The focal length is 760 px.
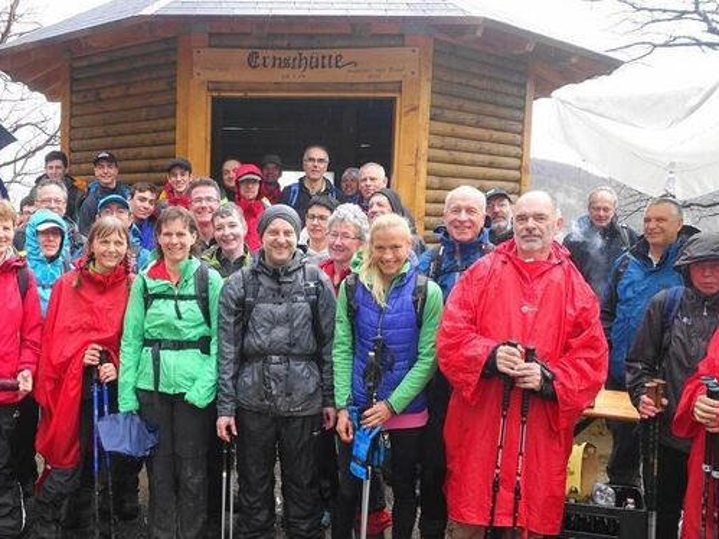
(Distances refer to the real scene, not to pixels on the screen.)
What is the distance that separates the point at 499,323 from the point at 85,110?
25.5 ft

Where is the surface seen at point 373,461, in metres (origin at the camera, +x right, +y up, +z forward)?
(0.07, -0.99, 3.91)

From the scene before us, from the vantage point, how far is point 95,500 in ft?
14.2

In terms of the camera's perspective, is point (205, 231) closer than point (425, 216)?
Yes

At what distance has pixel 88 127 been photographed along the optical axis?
32.3ft

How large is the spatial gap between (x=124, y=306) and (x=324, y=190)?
3248 millimetres

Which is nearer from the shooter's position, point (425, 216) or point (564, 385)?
point (564, 385)

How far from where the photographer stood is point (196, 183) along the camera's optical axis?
553 centimetres

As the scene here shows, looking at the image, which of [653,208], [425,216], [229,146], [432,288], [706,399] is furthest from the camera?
[229,146]

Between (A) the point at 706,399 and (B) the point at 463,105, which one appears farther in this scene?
(B) the point at 463,105

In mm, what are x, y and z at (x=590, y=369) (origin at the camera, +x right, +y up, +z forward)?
(1066, -463, 3542)

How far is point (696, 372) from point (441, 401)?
1.30m

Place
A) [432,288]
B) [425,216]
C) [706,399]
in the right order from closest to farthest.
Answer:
[706,399], [432,288], [425,216]

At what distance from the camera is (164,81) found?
28.5 feet

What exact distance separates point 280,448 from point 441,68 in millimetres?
5462

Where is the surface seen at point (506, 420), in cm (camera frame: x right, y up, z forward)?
(69, -71, 359)

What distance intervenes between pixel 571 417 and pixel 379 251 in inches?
48.6

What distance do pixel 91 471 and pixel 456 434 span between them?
7.57ft

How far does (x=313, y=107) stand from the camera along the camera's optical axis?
41.9 feet

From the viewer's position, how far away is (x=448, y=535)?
12.8 feet

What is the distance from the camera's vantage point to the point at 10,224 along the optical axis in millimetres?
4308

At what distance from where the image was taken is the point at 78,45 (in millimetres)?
9042

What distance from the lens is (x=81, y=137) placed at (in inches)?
391
